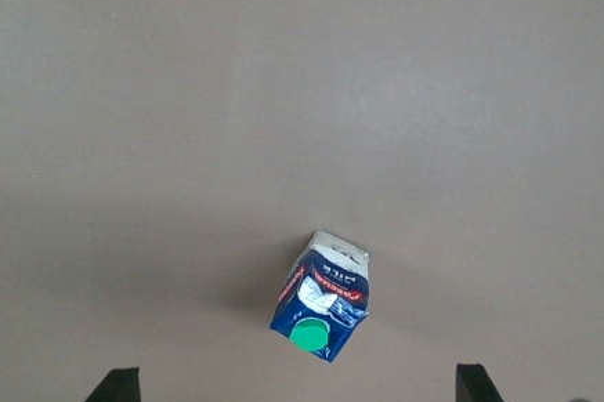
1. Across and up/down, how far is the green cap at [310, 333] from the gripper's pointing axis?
left 0.7 centimeters, then down 11.4 centimeters
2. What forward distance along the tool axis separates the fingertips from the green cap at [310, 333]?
30.7 centimeters
